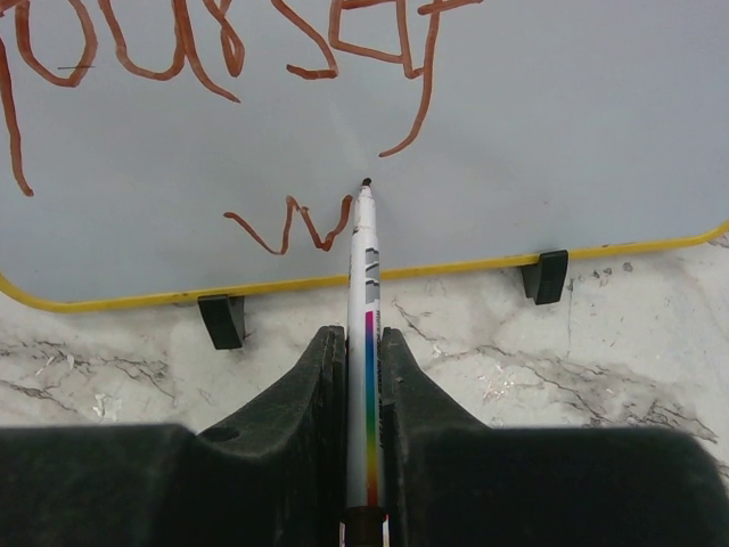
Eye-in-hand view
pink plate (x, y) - not in frame
can see the white marker - yes
